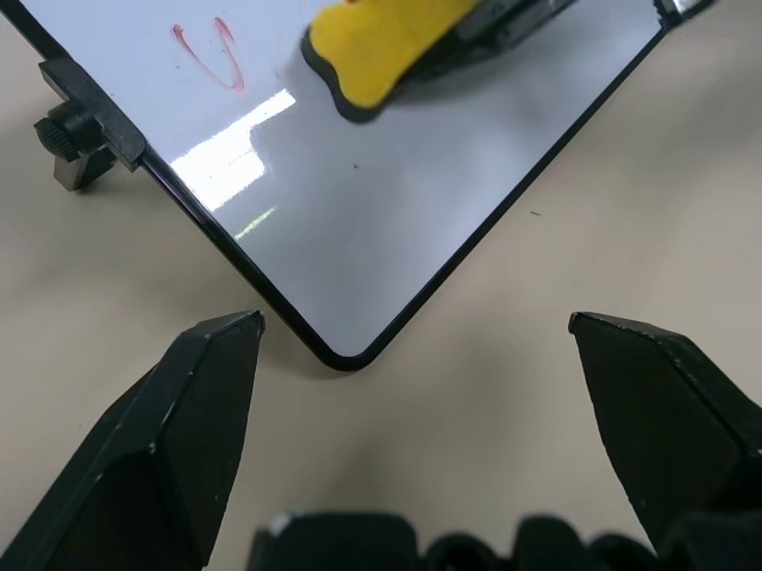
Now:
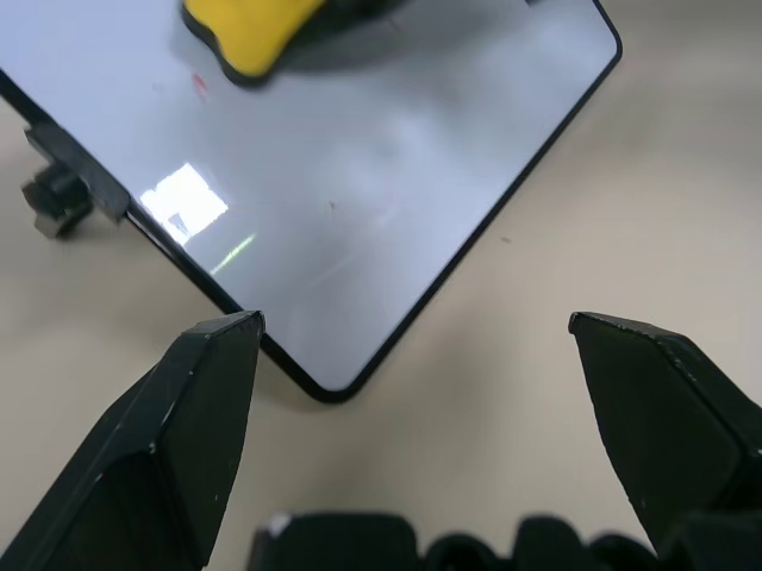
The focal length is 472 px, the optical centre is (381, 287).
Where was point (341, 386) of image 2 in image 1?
[355, 353]
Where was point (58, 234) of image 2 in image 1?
[78, 187]
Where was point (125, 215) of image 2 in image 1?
[141, 162]
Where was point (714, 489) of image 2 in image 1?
on the gripper
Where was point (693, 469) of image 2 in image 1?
on the gripper
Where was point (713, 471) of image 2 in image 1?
on the gripper
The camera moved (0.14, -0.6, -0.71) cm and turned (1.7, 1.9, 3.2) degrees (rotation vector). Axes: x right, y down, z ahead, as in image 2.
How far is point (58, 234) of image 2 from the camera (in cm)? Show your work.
Same point in image 1: (78, 187)
Lens distortion: small
Without the rotation = (78, 187) rotated by (-1.7, -1.9, -3.2) degrees = (52, 217)
Parallax in y = 217 - 234 = -17 px
Pixels from centre = 217 - 287 = -70 px
Depth = (focal length × move down - pixels from centre × move ahead) / parallax = (472 × (-0.6) - (-70) × (-0.71)) / (-17) = (-283.2 - 49.7) / (-17) = -332.9 / (-17) = 19.6 cm
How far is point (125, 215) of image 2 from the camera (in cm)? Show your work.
Same point in image 1: (141, 162)
Lens distortion: small
Without the rotation = (141, 162) rotated by (-1.7, -1.9, -3.2) degrees = (116, 189)
Parallax in y = 189 - 215 = -26 px
Pixels from centre = 189 - 287 = -98 px
Depth = (focal length × move down - pixels from centre × move ahead) / parallax = (472 × (-0.6) - (-98) × (-0.71)) / (-26) = (-283.2 - 69.58) / (-26) = -352.78 / (-26) = 13.6 cm
